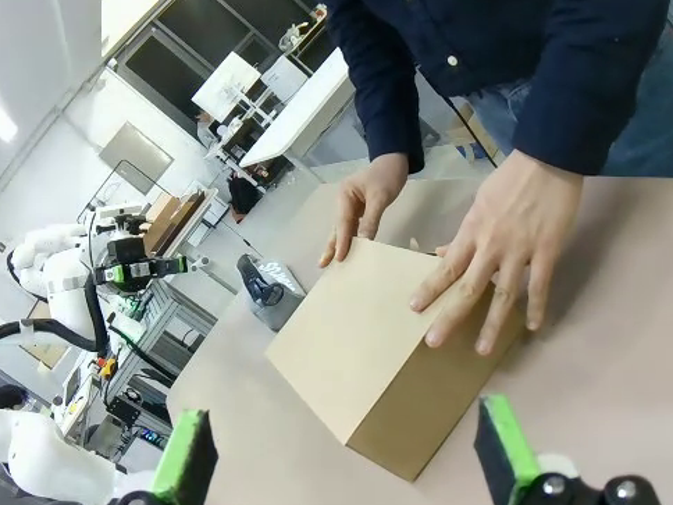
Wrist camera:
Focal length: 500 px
shallower of the surface at (563,170) and the surface at (335,374) = surface at (563,170)
the surface at (427,423) z-depth (centimetres) = 41
3D dist the surface at (288,43) to the surface at (563,170) (centimetres) = 625
distance from camera to the surface at (123,181) (centimetres) = 565
closer one (the surface at (413,209), the surface at (202,11)) = surface at (413,209)
estimated 3D distance, the surface at (413,209) to the surface at (427,423) (centimetres) = 38
d(the surface at (202,11), the surface at (335,374)) (centimetres) = 652
depth at the surface at (288,43) (centimetres) = 599
